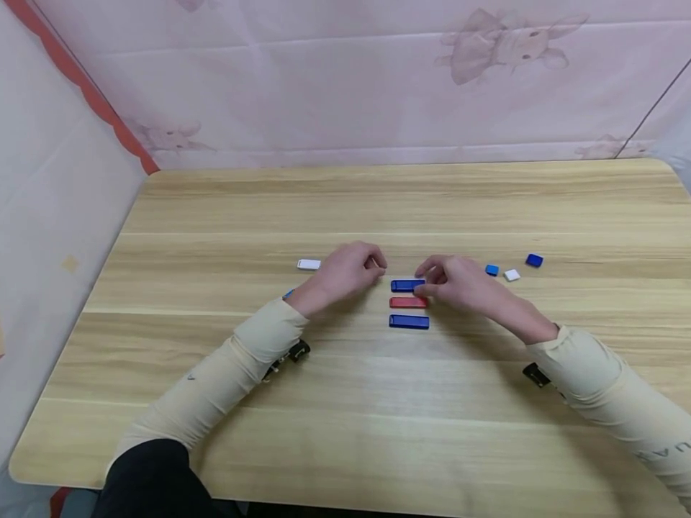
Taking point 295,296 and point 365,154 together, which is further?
point 365,154

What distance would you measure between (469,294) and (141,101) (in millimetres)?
634

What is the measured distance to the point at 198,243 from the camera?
614 millimetres

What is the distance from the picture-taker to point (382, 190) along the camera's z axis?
643 millimetres

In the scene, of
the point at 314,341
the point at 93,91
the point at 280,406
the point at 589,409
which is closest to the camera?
the point at 589,409

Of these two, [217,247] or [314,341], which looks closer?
[314,341]

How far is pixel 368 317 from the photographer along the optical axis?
51.4 centimetres

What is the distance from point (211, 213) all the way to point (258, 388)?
36.9 centimetres

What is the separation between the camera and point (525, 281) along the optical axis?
53.0cm

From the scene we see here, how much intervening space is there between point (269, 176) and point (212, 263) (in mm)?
230

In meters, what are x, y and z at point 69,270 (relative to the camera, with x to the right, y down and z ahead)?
(-0.444, 0.021, 0.541)

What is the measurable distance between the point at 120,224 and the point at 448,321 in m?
0.618

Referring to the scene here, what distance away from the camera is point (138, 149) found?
672 mm

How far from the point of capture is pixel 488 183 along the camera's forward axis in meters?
0.638

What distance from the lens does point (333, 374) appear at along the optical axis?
0.471 meters

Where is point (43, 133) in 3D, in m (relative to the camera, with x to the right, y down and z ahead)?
(-0.449, -0.206, 0.498)

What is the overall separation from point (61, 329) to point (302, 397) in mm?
401

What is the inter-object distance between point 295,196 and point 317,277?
288 millimetres

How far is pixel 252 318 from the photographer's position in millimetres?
393

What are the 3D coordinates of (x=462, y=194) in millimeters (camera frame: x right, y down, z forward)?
(209, -129, 628)

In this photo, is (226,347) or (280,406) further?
(280,406)

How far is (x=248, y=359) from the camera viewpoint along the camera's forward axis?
0.380 meters

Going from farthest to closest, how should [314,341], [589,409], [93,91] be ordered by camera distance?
[93,91], [314,341], [589,409]
